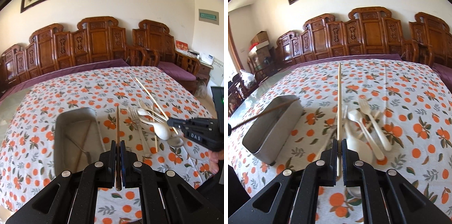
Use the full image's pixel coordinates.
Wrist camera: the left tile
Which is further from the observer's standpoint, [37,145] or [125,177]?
[37,145]

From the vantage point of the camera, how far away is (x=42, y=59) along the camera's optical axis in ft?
3.445

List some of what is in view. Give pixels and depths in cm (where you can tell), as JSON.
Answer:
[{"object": "dark chopstick", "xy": [117, 124]}, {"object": "metal tray", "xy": [77, 114], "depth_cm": 32.2}]

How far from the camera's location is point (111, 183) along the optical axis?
0.197 ft

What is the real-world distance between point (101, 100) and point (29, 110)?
0.375 meters

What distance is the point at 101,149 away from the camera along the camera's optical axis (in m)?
0.270

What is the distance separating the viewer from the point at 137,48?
33.89 inches

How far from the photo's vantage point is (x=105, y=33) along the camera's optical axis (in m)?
1.068

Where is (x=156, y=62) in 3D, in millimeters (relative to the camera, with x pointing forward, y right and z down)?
(828, 391, -452)

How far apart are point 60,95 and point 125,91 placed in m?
0.319

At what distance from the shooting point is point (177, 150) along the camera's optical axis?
0.818 ft

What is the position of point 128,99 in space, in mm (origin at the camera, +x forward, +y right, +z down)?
(431, 67, -52)

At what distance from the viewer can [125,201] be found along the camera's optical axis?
0.167m

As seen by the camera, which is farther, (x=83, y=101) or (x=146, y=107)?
(x=83, y=101)

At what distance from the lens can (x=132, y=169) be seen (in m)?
0.070

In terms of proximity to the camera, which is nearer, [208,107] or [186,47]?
[208,107]

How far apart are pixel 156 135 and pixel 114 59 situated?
1233 millimetres

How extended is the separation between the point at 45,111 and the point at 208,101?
6.842ft
